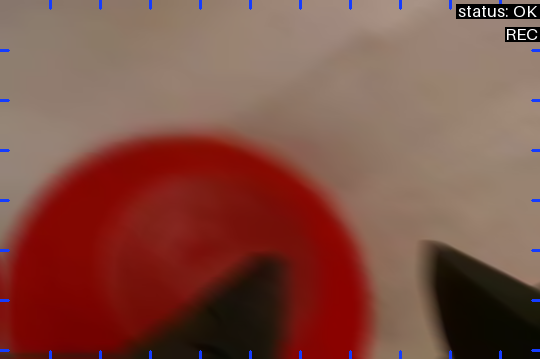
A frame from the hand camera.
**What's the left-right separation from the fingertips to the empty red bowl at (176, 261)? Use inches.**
left 2.6 inches

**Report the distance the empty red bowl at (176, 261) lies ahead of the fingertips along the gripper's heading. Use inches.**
about 2.0 inches

